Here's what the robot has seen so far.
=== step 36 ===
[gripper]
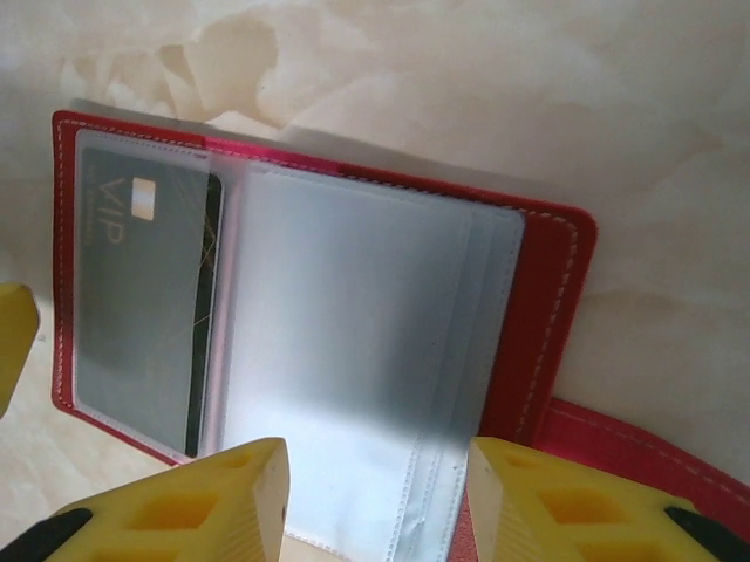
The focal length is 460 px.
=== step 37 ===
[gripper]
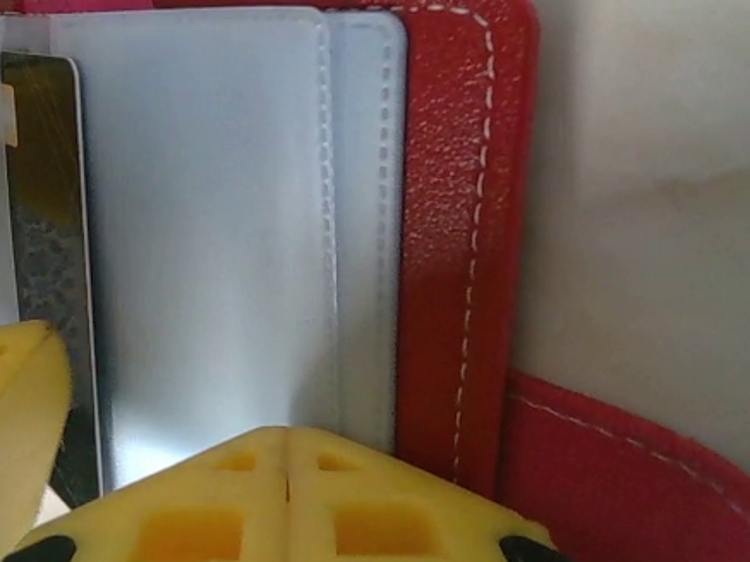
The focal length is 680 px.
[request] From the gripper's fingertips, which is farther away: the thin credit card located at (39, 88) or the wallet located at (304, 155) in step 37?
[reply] the thin credit card
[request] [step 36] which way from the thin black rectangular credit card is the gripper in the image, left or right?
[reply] right
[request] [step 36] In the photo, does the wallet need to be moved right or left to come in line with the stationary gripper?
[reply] right
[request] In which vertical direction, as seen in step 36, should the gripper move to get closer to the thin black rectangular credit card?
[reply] up
